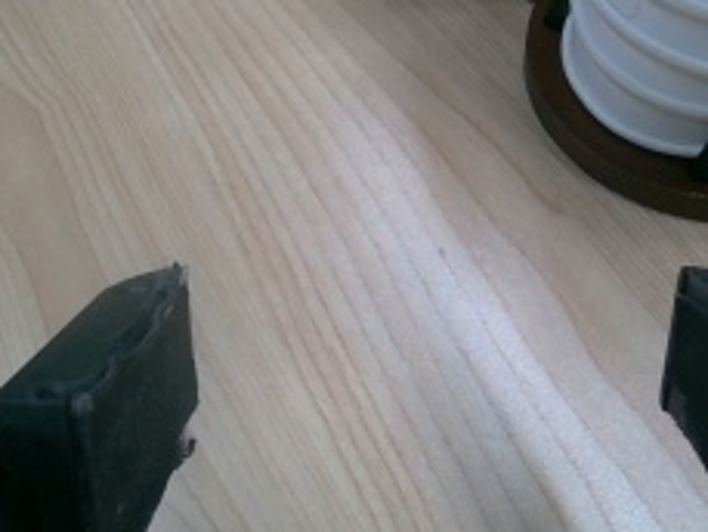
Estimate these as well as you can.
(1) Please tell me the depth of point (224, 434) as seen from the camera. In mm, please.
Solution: 167 mm, roughly.
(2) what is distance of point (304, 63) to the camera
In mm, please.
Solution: Close to 221 mm.
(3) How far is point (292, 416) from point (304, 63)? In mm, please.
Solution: About 117 mm.
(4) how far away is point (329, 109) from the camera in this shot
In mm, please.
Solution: Somewhere near 210 mm.
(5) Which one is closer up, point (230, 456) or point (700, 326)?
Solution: Point (700, 326), I think.
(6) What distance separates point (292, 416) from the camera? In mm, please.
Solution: 167 mm, roughly.
